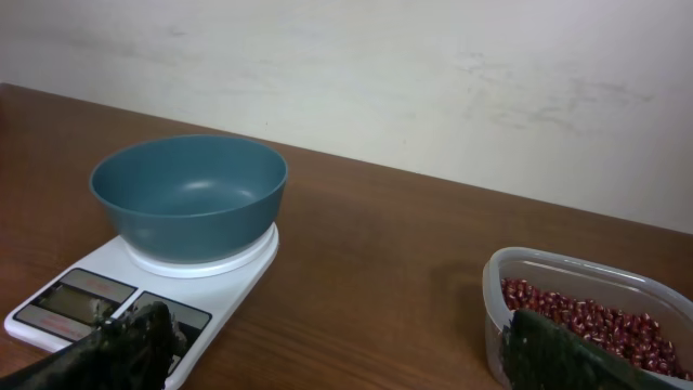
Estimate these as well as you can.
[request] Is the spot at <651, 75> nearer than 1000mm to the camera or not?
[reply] yes
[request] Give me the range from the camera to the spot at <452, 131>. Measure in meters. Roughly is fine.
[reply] About 0.58m.
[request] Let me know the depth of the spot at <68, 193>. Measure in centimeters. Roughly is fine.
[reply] Roughly 45cm.
